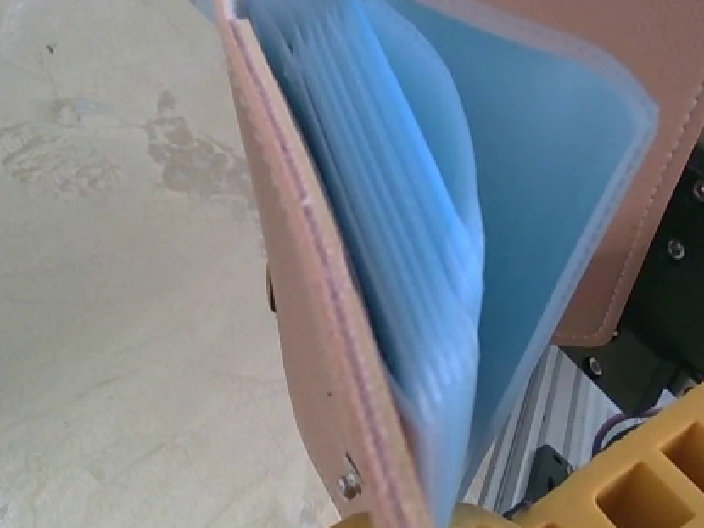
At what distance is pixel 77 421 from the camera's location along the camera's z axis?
331mm

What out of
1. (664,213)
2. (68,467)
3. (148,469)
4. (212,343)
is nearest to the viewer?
(664,213)

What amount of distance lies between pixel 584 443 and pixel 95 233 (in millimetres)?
478

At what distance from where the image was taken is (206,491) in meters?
0.347

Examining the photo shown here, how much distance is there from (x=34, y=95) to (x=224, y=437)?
26.5cm

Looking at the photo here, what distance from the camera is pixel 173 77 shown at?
0.582 meters

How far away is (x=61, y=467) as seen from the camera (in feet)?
1.022

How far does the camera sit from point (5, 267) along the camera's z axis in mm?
364

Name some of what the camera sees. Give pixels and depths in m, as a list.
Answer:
- raised card holder [382,323]: 0.064 m

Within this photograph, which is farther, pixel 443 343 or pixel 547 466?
pixel 547 466

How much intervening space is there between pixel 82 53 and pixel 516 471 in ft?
1.545

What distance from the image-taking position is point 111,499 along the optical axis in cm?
31.5

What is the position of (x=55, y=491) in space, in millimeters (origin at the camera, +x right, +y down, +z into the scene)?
(-133, 103, 303)

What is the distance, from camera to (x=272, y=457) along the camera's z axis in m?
0.388

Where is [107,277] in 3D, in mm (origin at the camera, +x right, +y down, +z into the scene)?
(-142, 9, 400)

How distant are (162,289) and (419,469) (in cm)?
38.0

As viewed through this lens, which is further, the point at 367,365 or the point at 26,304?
the point at 26,304

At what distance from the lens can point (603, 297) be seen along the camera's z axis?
0.159 meters
